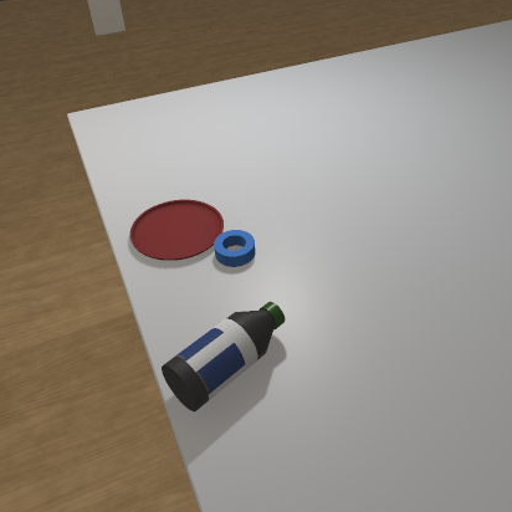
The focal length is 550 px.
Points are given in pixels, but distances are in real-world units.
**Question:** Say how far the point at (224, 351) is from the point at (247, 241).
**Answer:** 21 centimetres.

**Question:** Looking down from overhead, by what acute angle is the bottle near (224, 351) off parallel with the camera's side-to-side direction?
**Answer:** 44°.

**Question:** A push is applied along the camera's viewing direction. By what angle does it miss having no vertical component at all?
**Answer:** 42°.

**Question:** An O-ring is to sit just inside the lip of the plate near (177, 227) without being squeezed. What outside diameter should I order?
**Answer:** 13 centimetres.

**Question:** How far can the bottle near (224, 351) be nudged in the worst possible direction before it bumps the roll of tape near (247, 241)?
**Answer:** 11 centimetres.

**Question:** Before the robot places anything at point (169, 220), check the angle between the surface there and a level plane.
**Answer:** 0°.

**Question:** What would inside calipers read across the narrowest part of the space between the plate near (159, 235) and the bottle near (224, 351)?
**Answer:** 15 centimetres.

